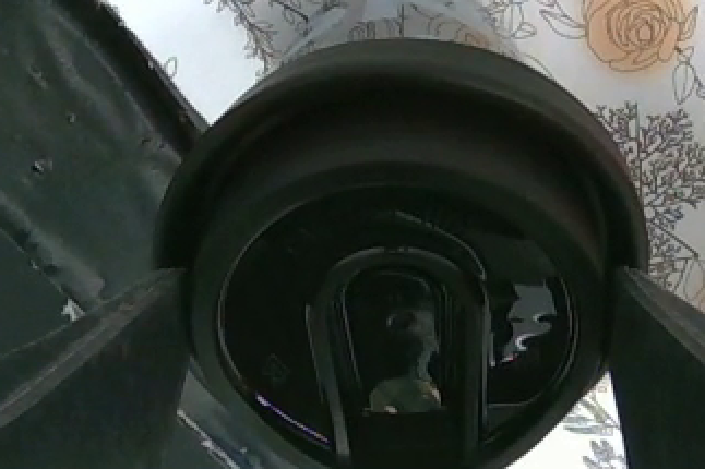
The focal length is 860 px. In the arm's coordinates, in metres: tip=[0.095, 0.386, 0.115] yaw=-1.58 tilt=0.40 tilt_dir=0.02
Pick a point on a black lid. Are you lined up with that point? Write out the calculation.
Black lid: at (400, 217)
Where the gripper would land: (396, 289)
Error right in the picture ≈ 0.001 m
Error up in the picture ≈ 0.019 m
Picture right, in the arm's axes = (cos(yaw), sin(yaw)) = (cos(-1.58), sin(-1.58)) = (-0.009, -1.000)
Picture up, in the arm's axes = (-sin(yaw), cos(yaw)) = (1.000, -0.009)
Move = error right · picture right + error up · picture up = 0.001 · (-0.009, -1.000) + 0.019 · (1.000, -0.009) = (0.019, -0.001) m
New position = tip + move = (0.095, 0.386) + (0.019, -0.001) = (0.114, 0.385) m
Length of the move = √(0.019² + (-0.001)²) = 0.019 m
Lined up (within 0.02 m)? 0.019 < 0.02, so yes
